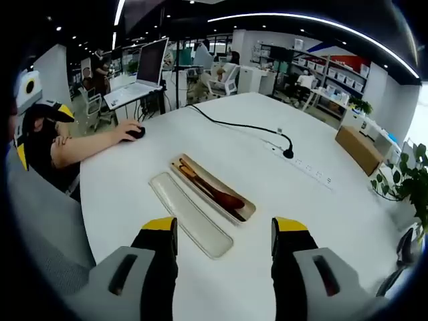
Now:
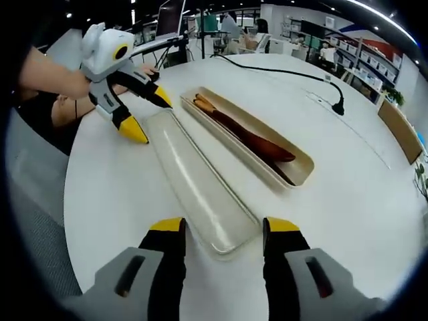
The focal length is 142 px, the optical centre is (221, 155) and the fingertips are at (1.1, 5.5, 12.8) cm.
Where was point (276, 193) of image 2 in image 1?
[234, 225]
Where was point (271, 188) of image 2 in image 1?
[231, 223]
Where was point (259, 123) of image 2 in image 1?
[223, 184]
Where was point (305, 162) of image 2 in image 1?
[250, 206]
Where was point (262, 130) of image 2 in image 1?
[225, 188]
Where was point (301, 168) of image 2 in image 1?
[249, 209]
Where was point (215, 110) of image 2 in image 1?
[195, 175]
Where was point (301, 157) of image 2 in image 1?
[249, 203]
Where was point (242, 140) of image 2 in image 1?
[213, 196]
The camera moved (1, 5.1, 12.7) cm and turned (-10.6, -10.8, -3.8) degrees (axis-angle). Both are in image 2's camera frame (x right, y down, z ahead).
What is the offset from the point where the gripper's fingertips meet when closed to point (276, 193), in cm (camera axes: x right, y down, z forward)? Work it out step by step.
Same point in image 1: (234, 225)
Lens distortion: too large to triangulate
Depth by eye: about 13.9 cm
Right of the camera: about 5.8 cm
Down from the camera: about 4.0 cm
Offset = (right, down, depth) - fingertips = (5.8, 4.0, 13.9) - (1.1, 5.5, 12.8) = (4.7, -1.5, 1.1) cm
Between the fingers? maybe
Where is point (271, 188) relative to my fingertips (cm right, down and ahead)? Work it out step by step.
Same point in image 1: (231, 223)
Lens distortion: small
Corrected for the turn = (231, 223) rotated by (10.6, 10.8, 3.8) degrees = (253, 196)
Parallax in x = 253 - 271 = -18 px
Pixels from centre = 253 - 221 = 32 px
Depth = (focal length * move right - pixels from centre * move ahead) / parallax = (142 * 1 - 32 * 12.7) / (-18) = (142 - 406.4) / (-18) = -264.4 / (-18) = 14.7 cm
Right of the camera: about 5.5 cm
Down from the camera: about 3.7 cm
Offset = (right, down, depth) - fingertips = (5.5, 3.7, 14.7) - (1.1, 5.5, 12.8) = (4.4, -1.8, 1.9) cm
Between the fingers? no
